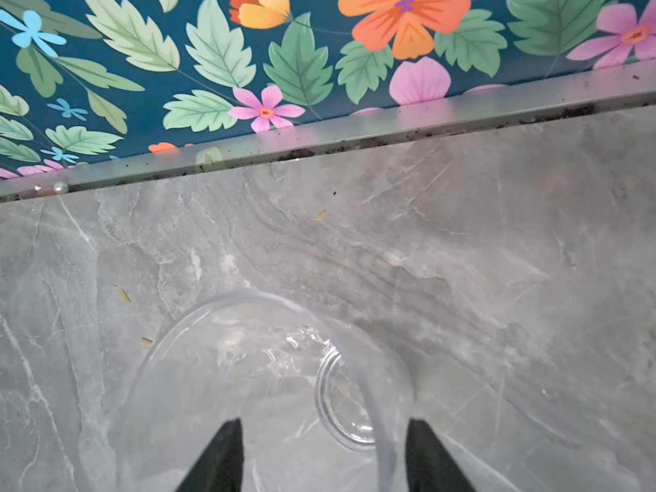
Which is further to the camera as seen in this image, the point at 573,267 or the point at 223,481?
the point at 573,267

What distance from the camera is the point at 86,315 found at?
321 millimetres

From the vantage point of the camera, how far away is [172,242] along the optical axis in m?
0.304

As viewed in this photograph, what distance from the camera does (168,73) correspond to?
0.256m

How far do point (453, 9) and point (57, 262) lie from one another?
1.314 feet

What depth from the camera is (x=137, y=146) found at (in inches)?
13.89

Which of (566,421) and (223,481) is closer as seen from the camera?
(223,481)

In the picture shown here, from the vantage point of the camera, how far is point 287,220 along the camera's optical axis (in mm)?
269

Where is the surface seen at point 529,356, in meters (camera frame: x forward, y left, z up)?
(0.199, -0.109, -0.056)

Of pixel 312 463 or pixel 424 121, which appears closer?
pixel 312 463

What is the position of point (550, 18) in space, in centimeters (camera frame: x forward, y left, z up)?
(20.1, -12.5, 12.1)

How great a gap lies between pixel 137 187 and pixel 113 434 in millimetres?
200

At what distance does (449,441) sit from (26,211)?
46.6 cm

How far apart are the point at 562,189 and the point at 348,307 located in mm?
143

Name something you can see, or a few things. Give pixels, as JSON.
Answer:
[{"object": "clear tumbler", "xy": [267, 356]}]

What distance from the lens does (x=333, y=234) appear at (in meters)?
0.253

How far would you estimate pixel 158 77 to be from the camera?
0.260 meters

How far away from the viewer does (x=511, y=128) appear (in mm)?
227
